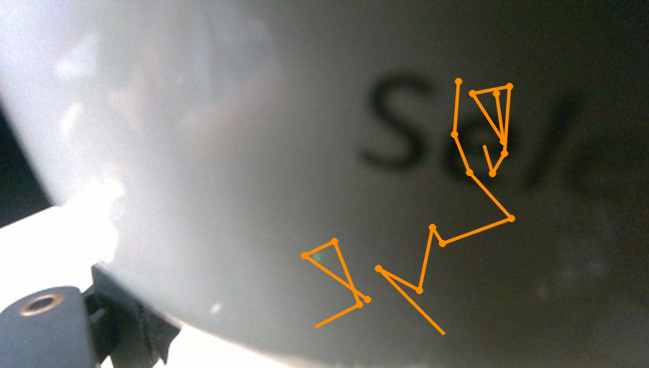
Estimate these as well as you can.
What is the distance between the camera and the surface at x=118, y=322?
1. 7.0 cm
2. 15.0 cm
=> 1
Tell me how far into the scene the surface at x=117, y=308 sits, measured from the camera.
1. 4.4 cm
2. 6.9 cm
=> 2
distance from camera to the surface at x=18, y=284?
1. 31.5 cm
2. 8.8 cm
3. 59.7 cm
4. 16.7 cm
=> 1
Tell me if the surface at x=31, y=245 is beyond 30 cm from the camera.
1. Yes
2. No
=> 1
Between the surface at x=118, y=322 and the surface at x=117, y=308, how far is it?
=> 0.3 cm
